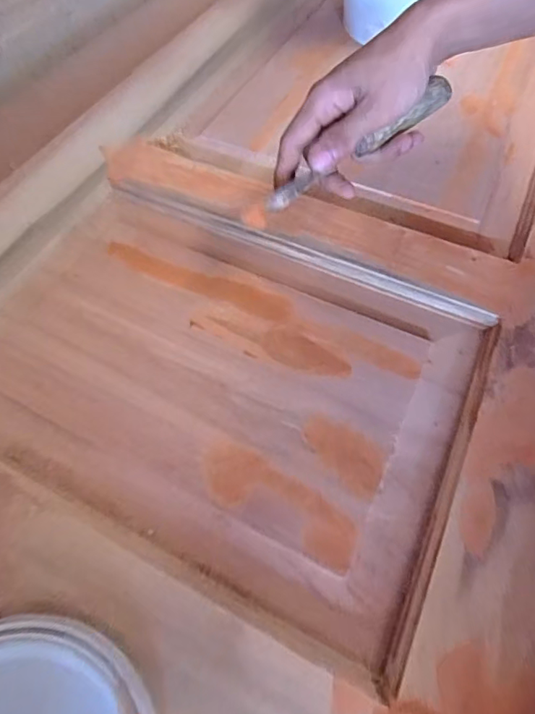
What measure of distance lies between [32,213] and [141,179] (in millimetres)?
103

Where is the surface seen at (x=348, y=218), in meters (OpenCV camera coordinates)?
(0.077, -0.133, 0.461)

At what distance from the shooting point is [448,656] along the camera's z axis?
1.078 feet

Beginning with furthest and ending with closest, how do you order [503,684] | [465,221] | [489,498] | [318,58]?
[318,58]
[465,221]
[489,498]
[503,684]

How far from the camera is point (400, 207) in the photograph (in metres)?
0.47

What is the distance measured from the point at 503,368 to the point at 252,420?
19.0 cm

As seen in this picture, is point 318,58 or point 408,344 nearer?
point 408,344

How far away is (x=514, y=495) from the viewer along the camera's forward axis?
1.152 ft

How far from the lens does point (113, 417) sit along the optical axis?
1.420ft

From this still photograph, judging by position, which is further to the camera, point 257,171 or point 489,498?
point 257,171

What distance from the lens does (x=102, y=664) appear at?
1.175 ft

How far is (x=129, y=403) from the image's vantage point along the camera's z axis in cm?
43.5

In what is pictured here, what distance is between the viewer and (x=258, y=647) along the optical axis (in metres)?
0.35

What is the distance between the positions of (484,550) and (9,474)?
12.49 inches

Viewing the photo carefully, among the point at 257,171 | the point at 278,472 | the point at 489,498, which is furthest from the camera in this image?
the point at 257,171

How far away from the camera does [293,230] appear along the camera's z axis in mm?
467

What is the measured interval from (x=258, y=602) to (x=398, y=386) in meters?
0.16

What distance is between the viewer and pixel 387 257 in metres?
0.44

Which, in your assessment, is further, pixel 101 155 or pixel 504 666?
pixel 101 155

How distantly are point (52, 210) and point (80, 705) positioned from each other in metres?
0.38

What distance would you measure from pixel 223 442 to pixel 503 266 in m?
0.26

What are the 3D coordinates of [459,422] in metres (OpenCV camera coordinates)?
(0.140, 0.040, 0.381)

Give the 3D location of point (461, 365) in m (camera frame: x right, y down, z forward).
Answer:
(0.153, 0.001, 0.401)
